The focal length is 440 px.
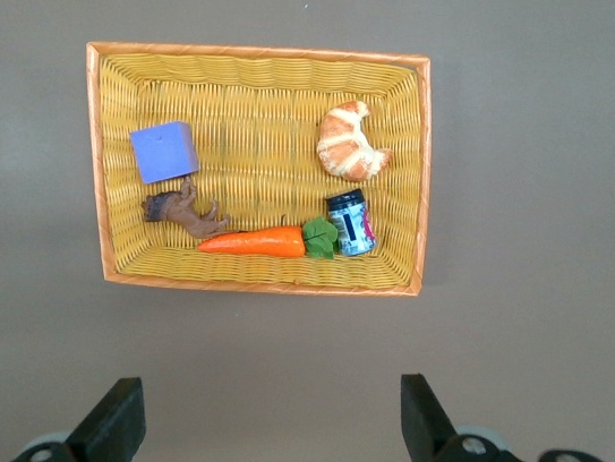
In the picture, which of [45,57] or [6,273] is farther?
[6,273]

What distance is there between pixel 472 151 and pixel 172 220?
40.0cm

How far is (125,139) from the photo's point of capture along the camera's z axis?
539 mm

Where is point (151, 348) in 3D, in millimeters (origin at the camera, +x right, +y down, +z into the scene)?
(-220, 165, 616)

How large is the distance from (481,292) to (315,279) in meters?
0.238

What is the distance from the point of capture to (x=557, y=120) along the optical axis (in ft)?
1.858

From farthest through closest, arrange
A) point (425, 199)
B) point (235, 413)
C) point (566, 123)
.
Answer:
point (235, 413) → point (566, 123) → point (425, 199)

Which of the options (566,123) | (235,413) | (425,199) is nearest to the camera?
(425,199)

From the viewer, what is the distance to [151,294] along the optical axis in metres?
0.604

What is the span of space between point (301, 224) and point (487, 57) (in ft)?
1.051

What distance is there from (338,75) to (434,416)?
1.517 feet

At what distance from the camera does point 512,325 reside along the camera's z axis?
61.4cm

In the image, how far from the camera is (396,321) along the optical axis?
612mm

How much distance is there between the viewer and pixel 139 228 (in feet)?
1.881

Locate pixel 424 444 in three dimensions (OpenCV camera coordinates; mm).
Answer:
(32, 59, 122)

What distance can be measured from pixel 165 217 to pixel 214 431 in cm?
32.2

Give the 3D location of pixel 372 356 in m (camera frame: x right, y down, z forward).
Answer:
(0.091, 0.176, 0.620)

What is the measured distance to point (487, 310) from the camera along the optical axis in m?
0.610

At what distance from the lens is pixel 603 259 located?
59.8cm

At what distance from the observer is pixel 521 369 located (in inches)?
24.60

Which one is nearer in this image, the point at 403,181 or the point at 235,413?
the point at 403,181

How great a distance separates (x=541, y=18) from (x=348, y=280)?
410mm
